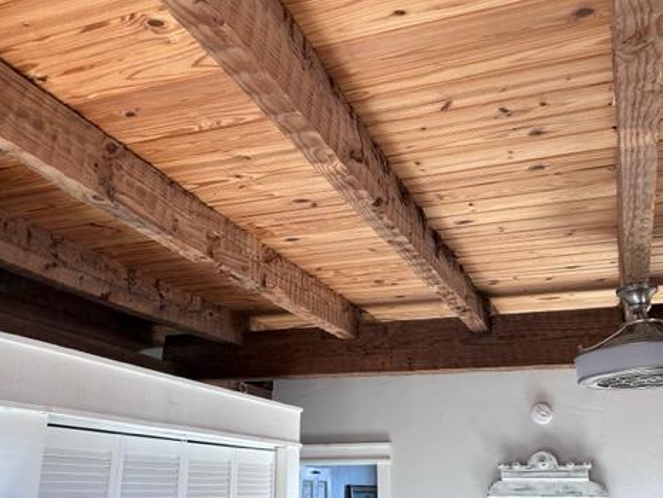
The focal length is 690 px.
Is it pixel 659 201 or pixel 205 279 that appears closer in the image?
pixel 659 201

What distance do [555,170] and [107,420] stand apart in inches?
75.6

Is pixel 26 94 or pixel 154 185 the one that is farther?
pixel 154 185

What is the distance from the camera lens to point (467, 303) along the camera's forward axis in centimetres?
301

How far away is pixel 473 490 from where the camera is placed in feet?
15.7

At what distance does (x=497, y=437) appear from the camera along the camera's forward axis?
4.81 meters

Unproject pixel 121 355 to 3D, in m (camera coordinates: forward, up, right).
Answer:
(3.76, -0.57, -1.13)

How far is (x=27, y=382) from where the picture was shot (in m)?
2.40

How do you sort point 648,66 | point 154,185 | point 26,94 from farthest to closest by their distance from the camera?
1. point 154,185
2. point 26,94
3. point 648,66

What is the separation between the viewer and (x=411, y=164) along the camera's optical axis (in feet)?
6.61

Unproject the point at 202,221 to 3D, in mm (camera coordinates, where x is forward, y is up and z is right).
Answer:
(2325, 93, -429)

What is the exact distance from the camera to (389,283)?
3283 mm

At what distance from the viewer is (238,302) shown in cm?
374

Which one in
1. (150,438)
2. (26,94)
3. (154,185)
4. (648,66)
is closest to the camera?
(648,66)

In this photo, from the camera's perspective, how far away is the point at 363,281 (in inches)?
127

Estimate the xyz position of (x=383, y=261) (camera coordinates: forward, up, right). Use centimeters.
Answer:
(296, -5, 22)

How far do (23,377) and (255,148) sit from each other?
1183mm

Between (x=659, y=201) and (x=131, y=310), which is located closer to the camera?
(x=659, y=201)

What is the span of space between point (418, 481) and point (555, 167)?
3463 mm

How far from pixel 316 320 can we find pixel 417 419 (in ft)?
6.92

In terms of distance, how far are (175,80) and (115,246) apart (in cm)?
143

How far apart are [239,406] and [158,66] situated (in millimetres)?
2510

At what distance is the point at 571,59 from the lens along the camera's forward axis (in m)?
1.50
